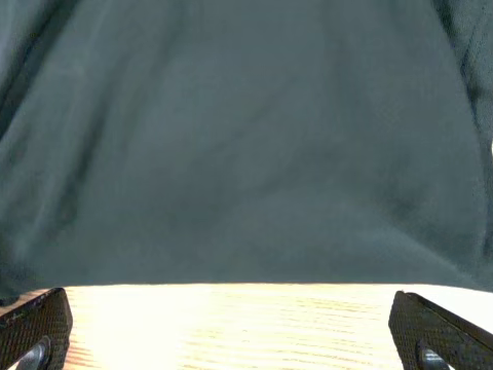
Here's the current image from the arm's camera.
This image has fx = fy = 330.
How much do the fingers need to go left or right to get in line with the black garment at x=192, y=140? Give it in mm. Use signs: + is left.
+35
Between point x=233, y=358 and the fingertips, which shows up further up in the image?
the fingertips
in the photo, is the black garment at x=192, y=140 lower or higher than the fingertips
higher
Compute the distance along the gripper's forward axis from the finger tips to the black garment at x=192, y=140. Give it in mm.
165
